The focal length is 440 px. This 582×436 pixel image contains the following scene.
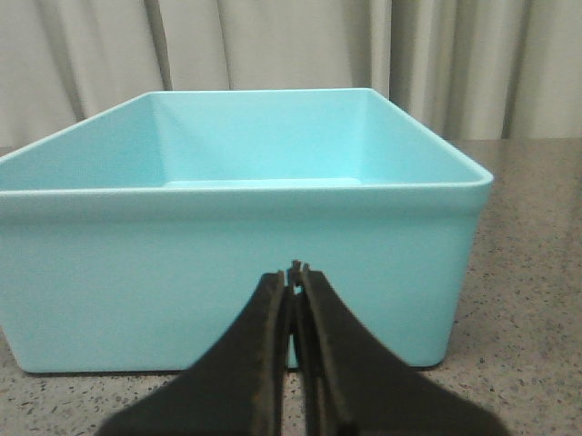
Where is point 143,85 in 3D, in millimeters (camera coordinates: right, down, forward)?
(-215, -162, 649)

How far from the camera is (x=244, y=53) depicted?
0.65m

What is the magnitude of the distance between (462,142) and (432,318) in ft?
1.71

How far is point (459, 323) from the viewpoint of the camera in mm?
263

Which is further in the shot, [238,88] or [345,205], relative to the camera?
[238,88]

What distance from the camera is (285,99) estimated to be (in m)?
0.48

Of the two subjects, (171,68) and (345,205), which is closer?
(345,205)

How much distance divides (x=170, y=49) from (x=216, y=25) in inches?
2.83

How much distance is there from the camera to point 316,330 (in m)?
0.09

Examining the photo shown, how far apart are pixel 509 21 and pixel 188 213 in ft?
2.03

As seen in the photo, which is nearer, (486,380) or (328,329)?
(328,329)

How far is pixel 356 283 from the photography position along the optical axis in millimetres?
204

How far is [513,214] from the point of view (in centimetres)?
41.3

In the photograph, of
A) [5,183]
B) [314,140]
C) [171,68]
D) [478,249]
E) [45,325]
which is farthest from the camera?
[171,68]

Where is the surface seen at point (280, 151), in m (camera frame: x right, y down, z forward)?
(-0.013, -0.052, 0.497)

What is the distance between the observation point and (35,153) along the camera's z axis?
267 mm

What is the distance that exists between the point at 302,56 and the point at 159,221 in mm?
503

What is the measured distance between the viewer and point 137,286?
0.21 metres

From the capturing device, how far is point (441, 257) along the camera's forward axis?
197mm

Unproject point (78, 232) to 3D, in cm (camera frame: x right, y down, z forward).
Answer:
(-9.2, 1.5, 19.4)

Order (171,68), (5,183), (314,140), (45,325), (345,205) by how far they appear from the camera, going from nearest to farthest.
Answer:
(345,205)
(45,325)
(5,183)
(314,140)
(171,68)

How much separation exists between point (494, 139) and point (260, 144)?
40.0cm

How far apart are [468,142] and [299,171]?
313 millimetres
